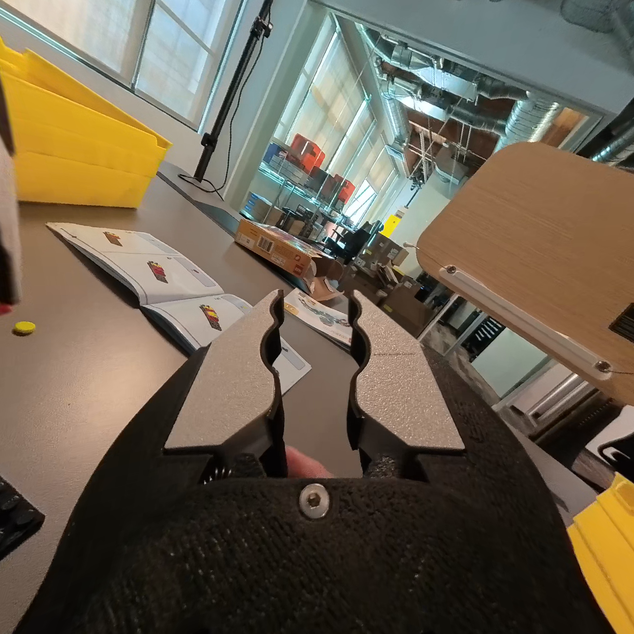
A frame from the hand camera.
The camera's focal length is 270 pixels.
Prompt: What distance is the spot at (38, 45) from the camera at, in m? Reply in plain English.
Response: From the lens, the spot at (38, 45) is about 1.807 m away.

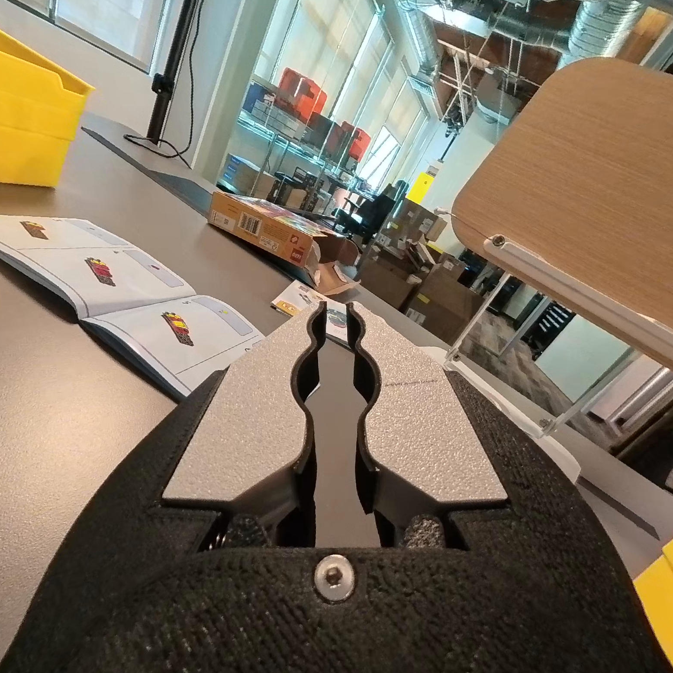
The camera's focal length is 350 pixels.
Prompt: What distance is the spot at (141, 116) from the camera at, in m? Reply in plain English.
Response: From the lens, the spot at (141, 116) is about 2.969 m away.

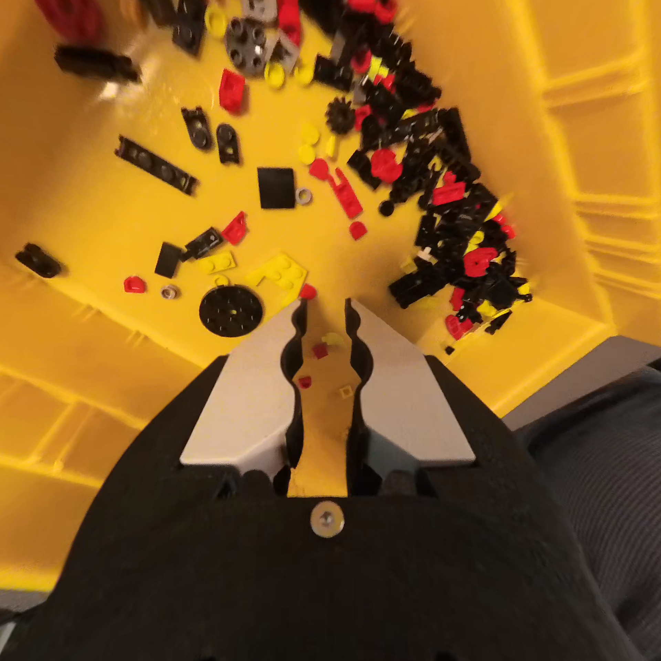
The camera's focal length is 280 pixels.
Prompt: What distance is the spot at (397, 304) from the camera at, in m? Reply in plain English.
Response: From the lens, the spot at (397, 304) is about 0.180 m away.

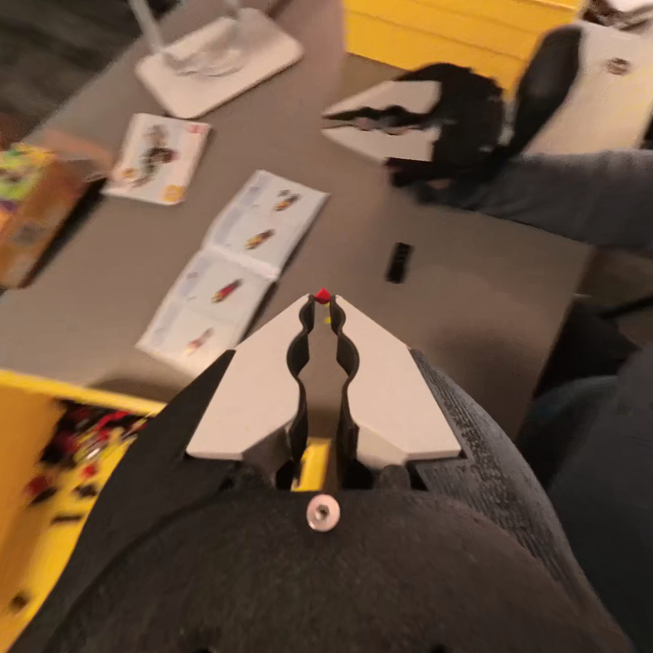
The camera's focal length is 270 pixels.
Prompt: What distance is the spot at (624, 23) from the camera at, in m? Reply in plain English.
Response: From the lens, the spot at (624, 23) is about 0.442 m away.

